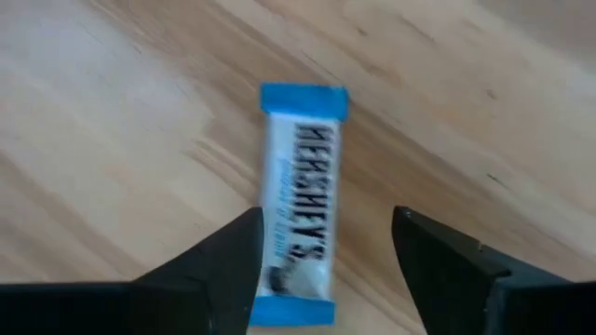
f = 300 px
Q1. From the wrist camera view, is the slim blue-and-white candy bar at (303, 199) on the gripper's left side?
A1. Yes

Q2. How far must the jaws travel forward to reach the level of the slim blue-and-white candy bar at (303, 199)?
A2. 0.010m

